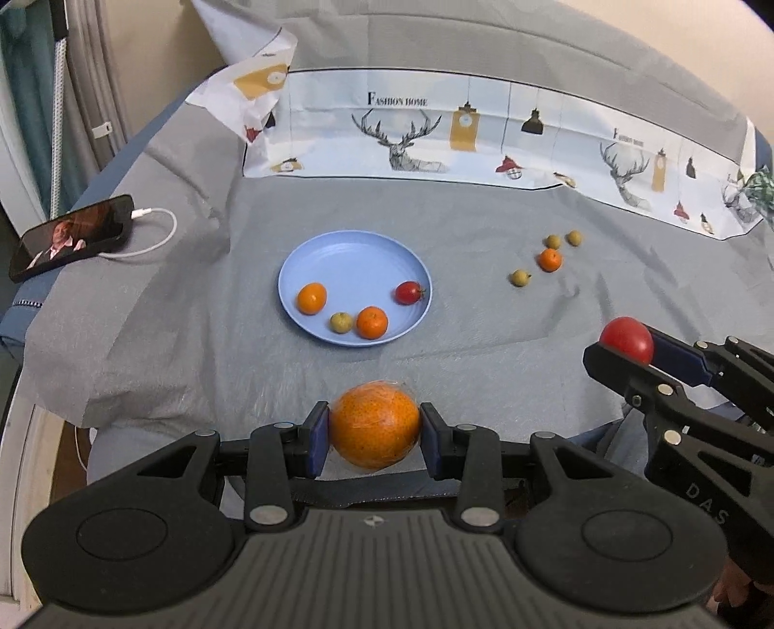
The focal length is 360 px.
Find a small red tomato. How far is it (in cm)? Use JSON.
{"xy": [409, 293], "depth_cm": 43.4}
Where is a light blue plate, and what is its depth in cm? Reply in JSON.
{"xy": [356, 252], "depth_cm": 48.6}
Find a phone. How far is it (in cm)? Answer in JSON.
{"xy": [73, 237], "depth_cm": 24.9}
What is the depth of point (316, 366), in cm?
38.6
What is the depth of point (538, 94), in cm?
60.3
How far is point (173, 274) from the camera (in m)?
0.32
